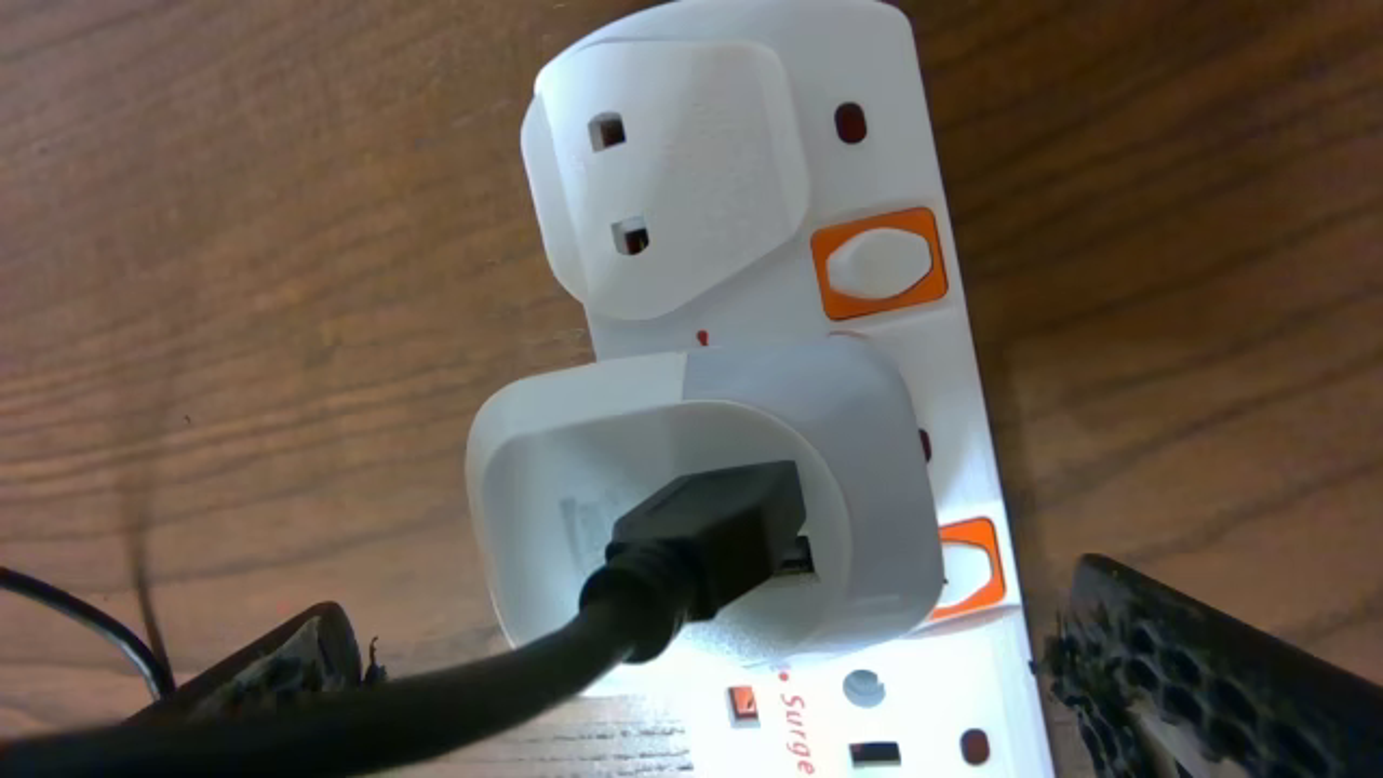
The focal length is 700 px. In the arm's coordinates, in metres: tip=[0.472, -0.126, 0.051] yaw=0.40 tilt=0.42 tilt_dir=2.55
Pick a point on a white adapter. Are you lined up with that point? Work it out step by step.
White adapter: at (588, 433)
Going straight down, the gripper lands at: (687, 636)
Error right in the image ~ -0.013 m
Error up in the image ~ 0.028 m
Image right, in the arm's axes = (cos(yaw), sin(yaw)) = (cos(0.40), sin(0.40)) = (0.921, 0.389)
Image up, in the arm's axes = (-sin(yaw), cos(yaw)) = (-0.389, 0.921)
Move = error right * image right + error up * image up = -0.013 * (0.921, 0.389) + 0.028 * (-0.389, 0.921) = (-0.023, 0.021) m
New position = tip + move = (0.472, -0.126) + (-0.023, 0.021) = (0.449, -0.105) m
Length of the move = sqrt((-0.023)**2 + 0.021**2) = 0.031 m
Lined up (within 0.02 m)? 0.031 >= 0.02, so no
